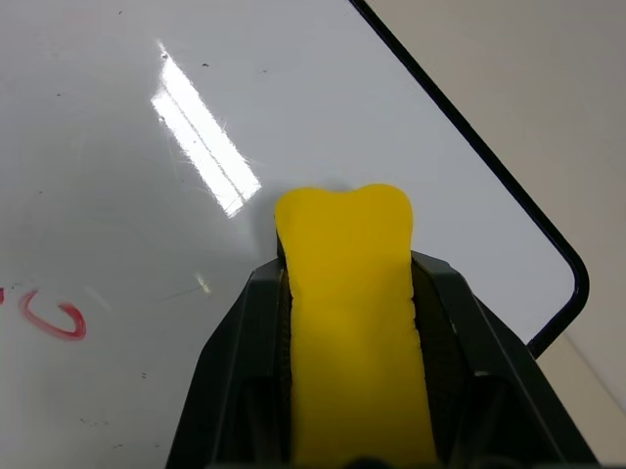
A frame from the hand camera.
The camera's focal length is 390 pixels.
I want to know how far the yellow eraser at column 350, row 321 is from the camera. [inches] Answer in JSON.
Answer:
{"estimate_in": 3.2}
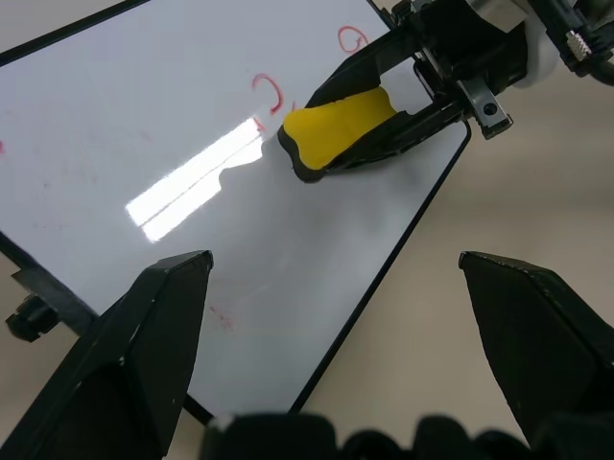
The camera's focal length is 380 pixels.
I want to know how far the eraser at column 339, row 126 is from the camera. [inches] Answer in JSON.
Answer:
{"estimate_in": 7.6}
